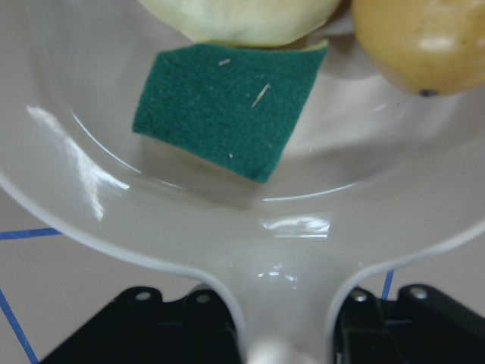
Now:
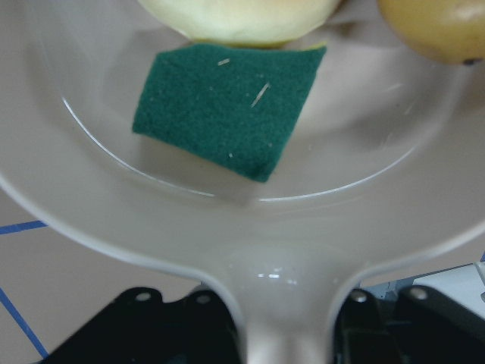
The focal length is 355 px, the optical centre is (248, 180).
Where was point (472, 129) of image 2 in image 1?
out of view
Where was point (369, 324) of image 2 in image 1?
on the gripper
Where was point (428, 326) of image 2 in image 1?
on the gripper
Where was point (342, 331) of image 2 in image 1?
on the gripper
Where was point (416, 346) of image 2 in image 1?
on the gripper
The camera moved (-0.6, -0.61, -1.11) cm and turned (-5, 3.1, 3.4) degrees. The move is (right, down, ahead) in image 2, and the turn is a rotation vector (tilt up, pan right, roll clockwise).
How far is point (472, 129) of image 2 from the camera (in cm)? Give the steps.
In image 1: out of view, so can't triangulate
Estimated depth ≈ 16.6 cm
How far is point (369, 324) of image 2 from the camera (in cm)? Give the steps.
In image 1: it moves with the camera, so can't triangulate
Estimated depth ≈ 9.6 cm
